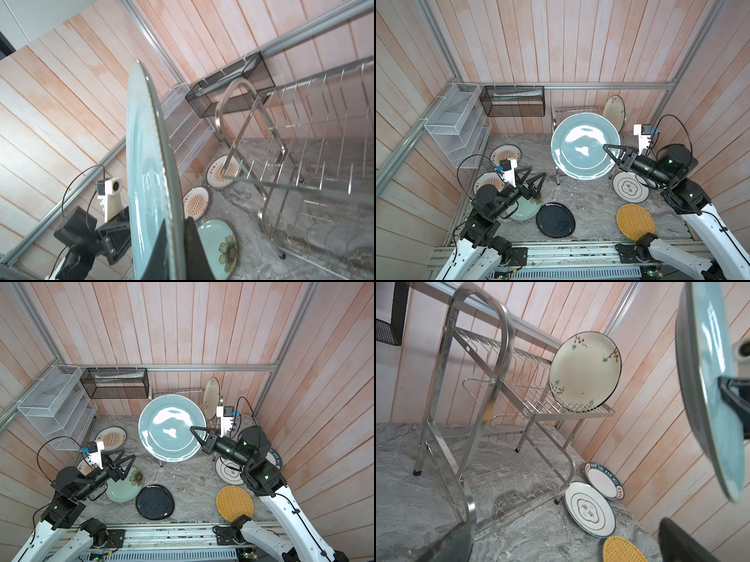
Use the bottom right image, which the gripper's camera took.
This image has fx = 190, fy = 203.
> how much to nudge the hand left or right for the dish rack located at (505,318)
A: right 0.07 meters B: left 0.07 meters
B: left 0.07 meters
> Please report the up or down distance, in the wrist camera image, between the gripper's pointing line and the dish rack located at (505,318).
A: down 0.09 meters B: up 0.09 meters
B: up 0.09 meters
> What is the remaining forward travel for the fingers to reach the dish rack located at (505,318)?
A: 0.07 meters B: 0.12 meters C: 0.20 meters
C: 0.20 meters
